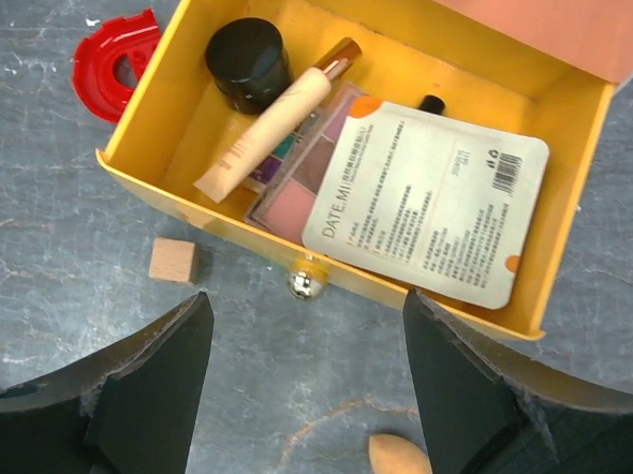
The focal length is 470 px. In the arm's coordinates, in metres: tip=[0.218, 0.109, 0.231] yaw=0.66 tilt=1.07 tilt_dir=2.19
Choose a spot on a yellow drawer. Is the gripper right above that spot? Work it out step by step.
Yellow drawer: at (509, 89)
Going straight down, the gripper lands at: (285, 323)
Offset right in the picture: about 0.143 m
Offset up in the picture: about 0.152 m
Picture right, in the arm's axes = (cos(yaw), sin(yaw)) = (cos(0.66), sin(0.66)) = (0.790, 0.613)
Picture up, in the arm's axes = (-sin(yaw), cos(yaw)) = (-0.613, 0.790)
Move = offset right * picture right + offset up * picture up = 0.143 * (0.790, 0.613) + 0.152 * (-0.613, 0.790) = (0.020, 0.208) m
New position = tip + move = (0.218, 0.109) + (0.020, 0.208) = (0.238, 0.317) m
Distance to move = sqrt(0.020^2 + 0.208^2) = 0.209 m
Lined up (within 0.02 m)? 0.209 >= 0.02, so no
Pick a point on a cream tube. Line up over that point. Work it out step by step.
Cream tube: at (306, 93)
Going straight down, the gripper lands at: (285, 323)
Offset right in the picture: about 0.005 m
Offset up in the picture: about 0.126 m
Picture right, in the arm's axes = (cos(yaw), sin(yaw)) = (cos(0.66), sin(0.66)) = (0.790, 0.613)
Picture up, in the arm's axes = (-sin(yaw), cos(yaw)) = (-0.613, 0.790)
Move = offset right * picture right + offset up * picture up = 0.005 * (0.790, 0.613) + 0.126 * (-0.613, 0.790) = (-0.073, 0.103) m
New position = tip + move = (0.218, 0.109) + (-0.073, 0.103) = (0.145, 0.212) m
Distance to move = sqrt((-0.073)^2 + 0.103^2) = 0.126 m
Lined up before the move (within 0.02 m)? 0.126 >= 0.02, so no
